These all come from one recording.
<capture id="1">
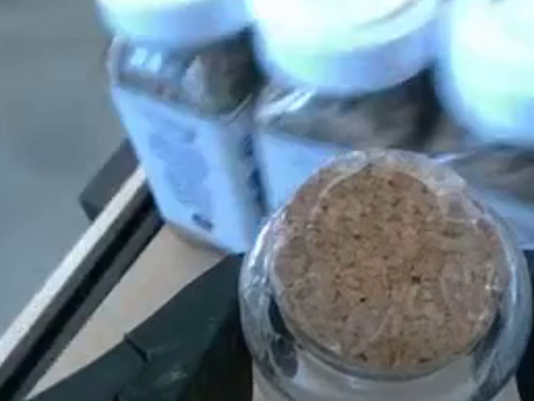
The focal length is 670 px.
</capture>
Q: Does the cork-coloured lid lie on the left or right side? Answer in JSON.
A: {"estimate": "right"}
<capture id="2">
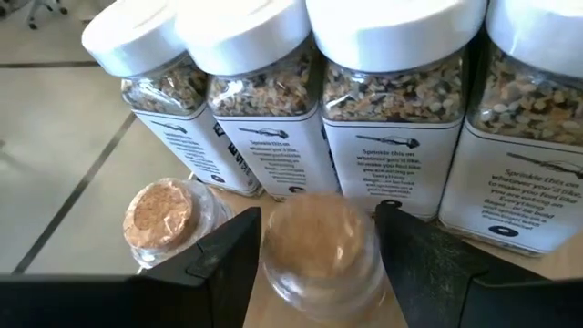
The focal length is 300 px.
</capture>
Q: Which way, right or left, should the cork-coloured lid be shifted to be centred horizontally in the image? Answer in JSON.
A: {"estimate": "right"}
